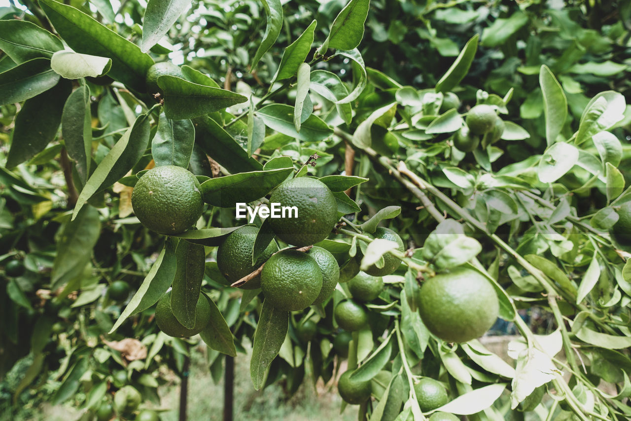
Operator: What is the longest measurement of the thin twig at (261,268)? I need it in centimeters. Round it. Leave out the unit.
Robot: 6
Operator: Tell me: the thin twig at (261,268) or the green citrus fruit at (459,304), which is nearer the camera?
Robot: green citrus fruit
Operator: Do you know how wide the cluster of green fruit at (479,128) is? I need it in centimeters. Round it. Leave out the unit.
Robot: 7
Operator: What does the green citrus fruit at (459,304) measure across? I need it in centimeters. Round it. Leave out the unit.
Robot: 5
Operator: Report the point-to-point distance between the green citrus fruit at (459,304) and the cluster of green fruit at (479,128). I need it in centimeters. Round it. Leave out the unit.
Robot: 32
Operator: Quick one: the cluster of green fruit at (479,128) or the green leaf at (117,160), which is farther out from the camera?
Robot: cluster of green fruit
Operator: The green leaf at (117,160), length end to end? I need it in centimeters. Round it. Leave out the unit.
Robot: 10
